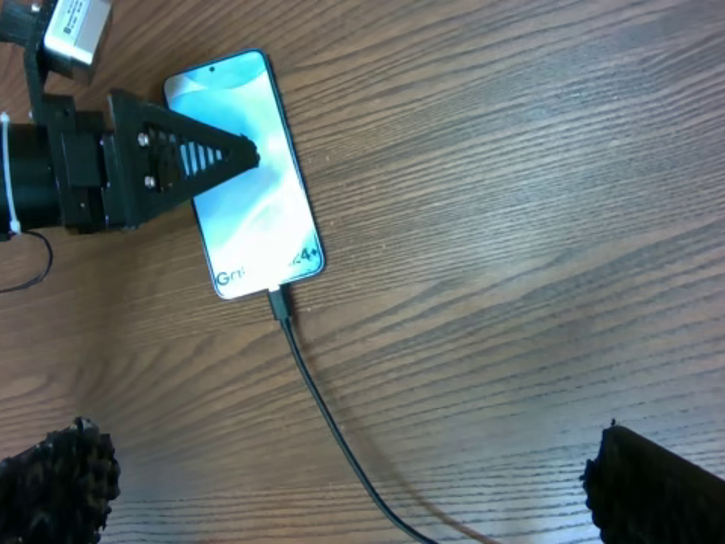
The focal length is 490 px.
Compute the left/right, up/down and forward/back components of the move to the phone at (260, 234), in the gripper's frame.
7.1 cm left, 4.8 cm down and 24.7 cm forward
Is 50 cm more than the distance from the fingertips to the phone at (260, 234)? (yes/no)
yes
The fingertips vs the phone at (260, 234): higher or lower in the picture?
lower
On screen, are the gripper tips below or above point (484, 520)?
above
